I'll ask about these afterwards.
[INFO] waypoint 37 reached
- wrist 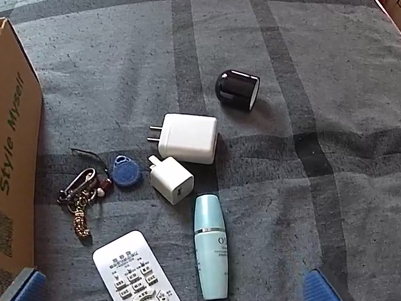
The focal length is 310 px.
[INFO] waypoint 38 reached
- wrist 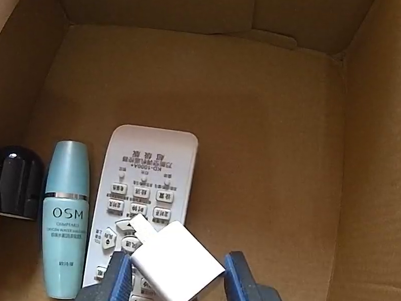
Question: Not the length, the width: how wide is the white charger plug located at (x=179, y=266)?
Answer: 2.5 cm

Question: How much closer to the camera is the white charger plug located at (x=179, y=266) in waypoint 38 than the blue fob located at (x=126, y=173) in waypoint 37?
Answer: 17.7 cm

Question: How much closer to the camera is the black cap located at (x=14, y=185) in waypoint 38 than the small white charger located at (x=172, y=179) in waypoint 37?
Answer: 10.9 cm

